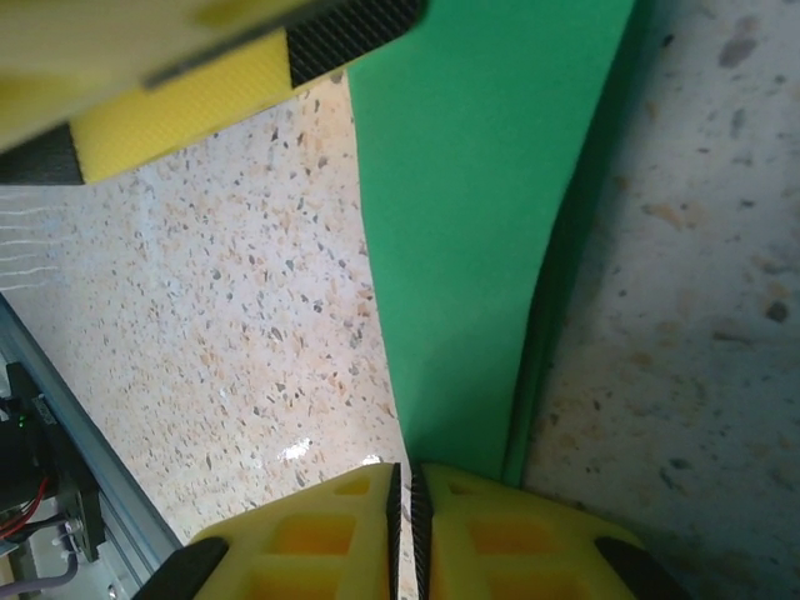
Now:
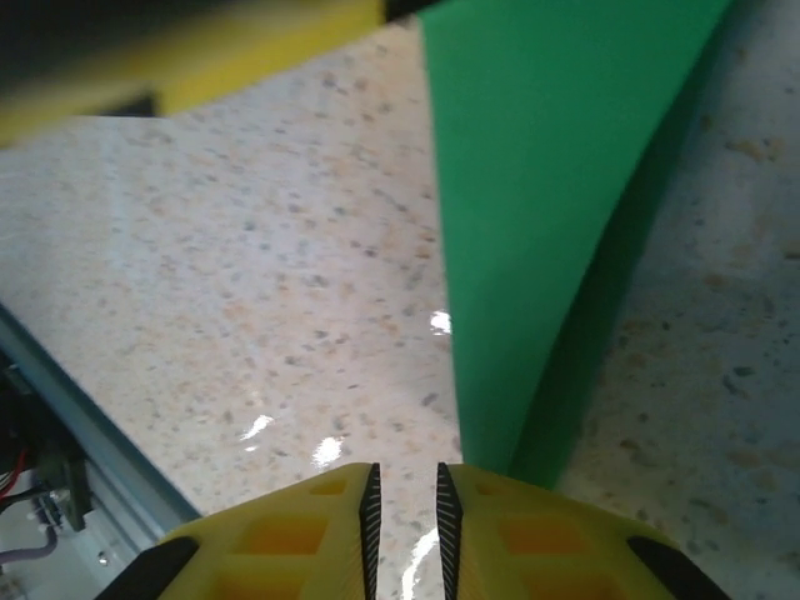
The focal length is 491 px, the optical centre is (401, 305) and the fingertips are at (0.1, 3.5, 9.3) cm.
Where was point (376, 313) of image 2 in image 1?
[326, 370]
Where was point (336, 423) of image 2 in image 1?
[299, 478]
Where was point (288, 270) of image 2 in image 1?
[249, 321]
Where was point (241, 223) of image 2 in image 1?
[210, 271]
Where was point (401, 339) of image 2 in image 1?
[349, 398]
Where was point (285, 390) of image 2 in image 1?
[254, 440]
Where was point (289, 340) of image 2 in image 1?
[254, 390]
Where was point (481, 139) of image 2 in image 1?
[405, 194]
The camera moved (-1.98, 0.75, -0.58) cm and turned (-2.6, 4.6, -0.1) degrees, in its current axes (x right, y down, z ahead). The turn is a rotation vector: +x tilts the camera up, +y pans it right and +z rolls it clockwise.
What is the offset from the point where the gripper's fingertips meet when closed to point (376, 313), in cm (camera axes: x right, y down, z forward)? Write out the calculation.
Same point in image 1: (326, 370)
Lens distortion: small
Without the rotation = (326, 370) rotated by (2.6, -4.6, 0.1) degrees = (285, 348)
Parallax in x = 285 - 376 = -91 px
Pixels from centre = 285 - 401 = -116 px
Depth = (focal length * move right - pixels from centre * move ahead) / parallax = (491 * (-1.98) - (-116) * (-0.58)) / (-91) = (-972.18 - 67.28) / (-91) = -1039.46 / (-91) = 11.4 cm
Right of the camera = (x - centre x) * depth / focal length = (376 - 401) * 11.4 / 491 = -0.6 cm
Down from the camera = (y - centre y) * depth / focal length = (313 - 305) * 11.4 / 491 = 0.2 cm
From the fingertips = (right, down, depth) - fingertips = (-0.6, 0.2, 11.4) - (0.1, 3.5, 9.3) = (-0.7, -3.3, 2.1) cm
Would closing now pinch that exact spot? no
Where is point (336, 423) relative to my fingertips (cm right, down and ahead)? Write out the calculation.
Same point in image 1: (299, 478)
Lens distortion: small
Without the rotation = (299, 478) rotated by (2.6, -4.6, 0.1) degrees = (259, 456)
Parallax in x = 259 - 336 = -77 px
Pixels from centre = 259 - 401 = -142 px
Depth = (focal length * move right - pixels from centre * move ahead) / parallax = (491 * (-1.98) - (-142) * (-0.58)) / (-77) = (-972.18 - 82.36) / (-77) = -1054.54 / (-77) = 13.7 cm
Right of the camera = (x - centre x) * depth / focal length = (336 - 401) * 13.7 / 491 = -1.8 cm
Down from the camera = (y - centre y) * depth / focal length = (423 - 305) * 13.7 / 491 = 3.3 cm
From the fingertips = (right, down, depth) - fingertips = (-1.8, 3.3, 13.7) - (0.1, 3.5, 9.3) = (-1.9, -0.2, 4.4) cm
Would closing now pinch that exact spot? no
